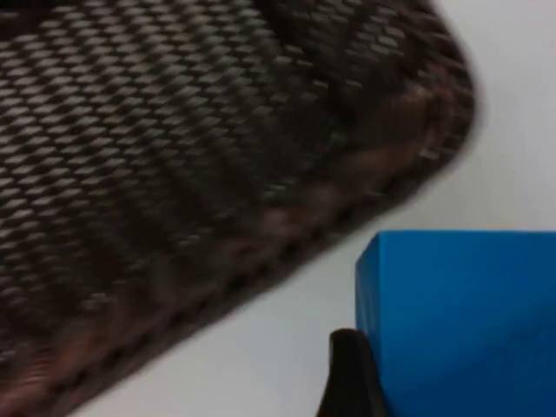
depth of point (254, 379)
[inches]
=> Approximately 13.1 in.
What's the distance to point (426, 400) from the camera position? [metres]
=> 0.098 m from the camera.
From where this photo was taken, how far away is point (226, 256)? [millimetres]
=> Its depth is about 286 mm.
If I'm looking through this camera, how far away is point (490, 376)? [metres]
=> It's 0.099 m away.
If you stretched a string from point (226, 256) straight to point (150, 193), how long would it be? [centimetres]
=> Straight line: 8.5 cm.
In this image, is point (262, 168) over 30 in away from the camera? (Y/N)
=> N
